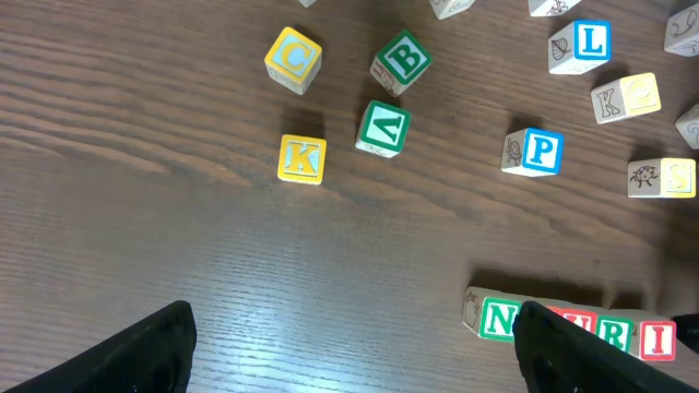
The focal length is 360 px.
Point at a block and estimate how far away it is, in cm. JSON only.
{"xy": [292, 60], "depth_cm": 24.1}
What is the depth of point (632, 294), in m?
0.30
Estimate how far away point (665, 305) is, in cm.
30.2
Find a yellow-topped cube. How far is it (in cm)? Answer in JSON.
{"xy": [301, 152], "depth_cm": 24.0}
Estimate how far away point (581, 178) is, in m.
0.29
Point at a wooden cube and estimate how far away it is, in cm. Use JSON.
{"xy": [401, 63], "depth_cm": 24.9}
